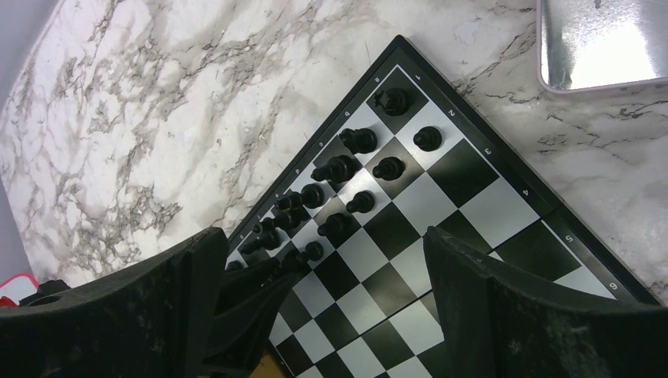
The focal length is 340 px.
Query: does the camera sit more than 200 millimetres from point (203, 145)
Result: yes
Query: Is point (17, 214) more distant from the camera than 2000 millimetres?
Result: no
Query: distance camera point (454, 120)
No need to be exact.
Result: roughly 209 millimetres
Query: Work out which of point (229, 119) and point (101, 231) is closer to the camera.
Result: point (229, 119)
